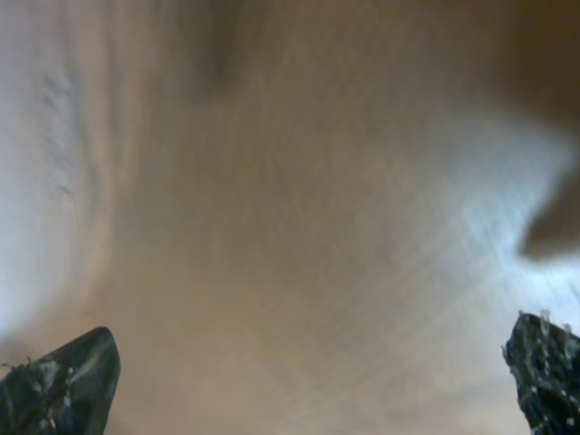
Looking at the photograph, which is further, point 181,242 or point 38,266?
point 38,266

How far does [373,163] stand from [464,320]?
0.06 meters

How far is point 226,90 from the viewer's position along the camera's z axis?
0.13 metres

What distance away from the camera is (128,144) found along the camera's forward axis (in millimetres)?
172

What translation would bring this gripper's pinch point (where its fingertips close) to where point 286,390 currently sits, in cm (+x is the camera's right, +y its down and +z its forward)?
(-0.4, 5.7, 11.3)

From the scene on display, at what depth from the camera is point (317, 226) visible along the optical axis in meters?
0.14

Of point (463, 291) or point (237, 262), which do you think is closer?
point (463, 291)

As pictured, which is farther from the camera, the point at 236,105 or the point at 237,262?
the point at 237,262

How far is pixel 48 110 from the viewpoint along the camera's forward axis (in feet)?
0.63

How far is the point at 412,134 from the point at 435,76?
16 mm

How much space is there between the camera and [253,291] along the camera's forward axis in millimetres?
178

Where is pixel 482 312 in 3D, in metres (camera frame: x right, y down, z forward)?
(0.060, 0.029, 0.119)

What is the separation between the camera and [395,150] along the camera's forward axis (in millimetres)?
108

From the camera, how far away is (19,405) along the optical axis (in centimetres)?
6.6

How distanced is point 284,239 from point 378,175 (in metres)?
0.05

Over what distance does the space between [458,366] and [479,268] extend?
45 millimetres

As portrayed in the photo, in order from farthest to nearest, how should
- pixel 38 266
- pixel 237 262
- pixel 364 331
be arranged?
pixel 38 266, pixel 237 262, pixel 364 331

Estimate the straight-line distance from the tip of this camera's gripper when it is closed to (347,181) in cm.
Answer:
5.5

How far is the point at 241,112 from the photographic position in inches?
5.13

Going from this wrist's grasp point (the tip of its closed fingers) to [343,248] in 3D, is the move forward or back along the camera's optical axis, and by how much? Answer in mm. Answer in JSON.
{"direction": "forward", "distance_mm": 42}

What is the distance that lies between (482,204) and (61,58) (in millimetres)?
173

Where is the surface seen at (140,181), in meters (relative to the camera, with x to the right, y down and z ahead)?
(-0.068, -0.016, 0.181)

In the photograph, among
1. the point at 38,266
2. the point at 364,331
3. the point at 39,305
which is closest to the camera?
the point at 364,331

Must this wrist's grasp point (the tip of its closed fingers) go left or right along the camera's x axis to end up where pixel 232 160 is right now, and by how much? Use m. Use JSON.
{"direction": "left", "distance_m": 0.024}

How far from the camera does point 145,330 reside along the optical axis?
0.873 ft

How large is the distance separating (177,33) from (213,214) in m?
0.07

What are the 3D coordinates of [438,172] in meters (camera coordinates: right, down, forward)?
(0.040, -0.012, 0.105)
